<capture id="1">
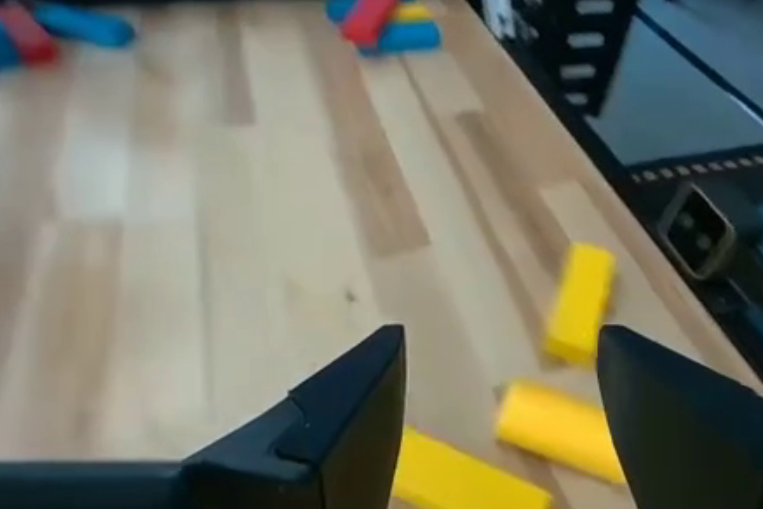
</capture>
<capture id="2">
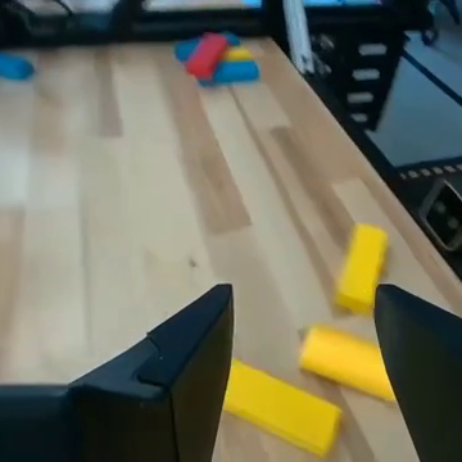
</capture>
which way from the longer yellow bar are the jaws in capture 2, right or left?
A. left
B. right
A
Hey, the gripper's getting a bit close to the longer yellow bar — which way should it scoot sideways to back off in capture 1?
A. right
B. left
B
